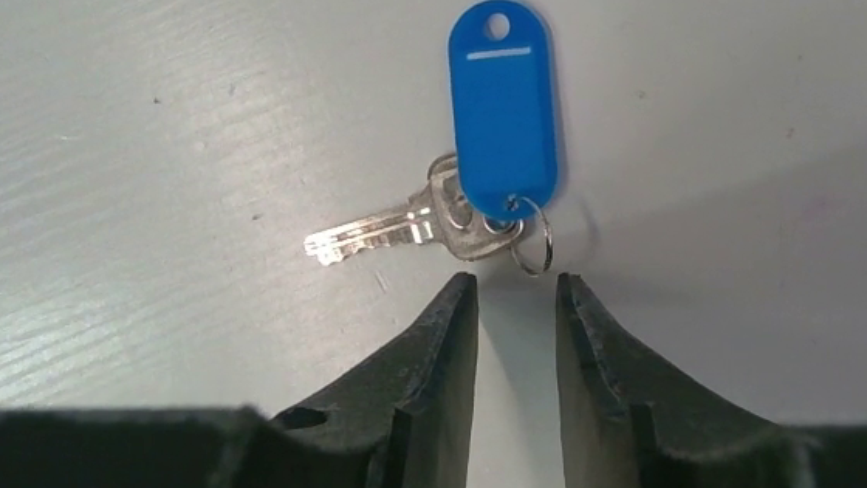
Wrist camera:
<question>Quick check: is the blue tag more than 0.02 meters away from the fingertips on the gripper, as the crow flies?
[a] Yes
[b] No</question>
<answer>[a] Yes</answer>
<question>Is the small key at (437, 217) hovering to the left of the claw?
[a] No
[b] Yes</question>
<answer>[b] Yes</answer>
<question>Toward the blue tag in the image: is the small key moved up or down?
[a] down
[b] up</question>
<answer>[b] up</answer>
